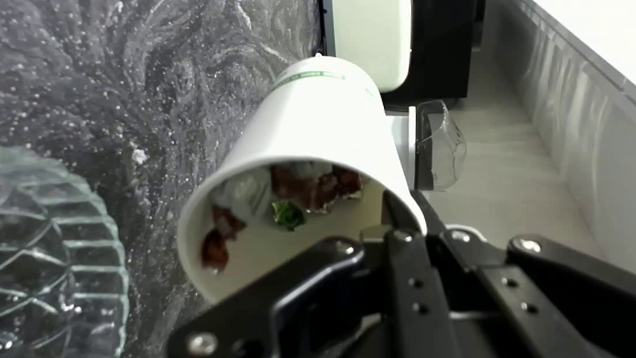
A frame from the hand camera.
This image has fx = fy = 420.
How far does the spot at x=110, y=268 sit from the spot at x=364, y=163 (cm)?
About 12.0 cm.
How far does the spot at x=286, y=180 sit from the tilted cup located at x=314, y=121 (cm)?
About 5.9 cm.
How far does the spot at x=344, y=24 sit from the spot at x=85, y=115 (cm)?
About 69.3 cm.
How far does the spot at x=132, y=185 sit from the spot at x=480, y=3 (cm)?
About 174.9 cm.
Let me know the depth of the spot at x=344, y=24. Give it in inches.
The spot at x=344, y=24 sits about 33.3 in away.
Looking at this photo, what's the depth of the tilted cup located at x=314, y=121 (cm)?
Somewhere near 15.1 cm.
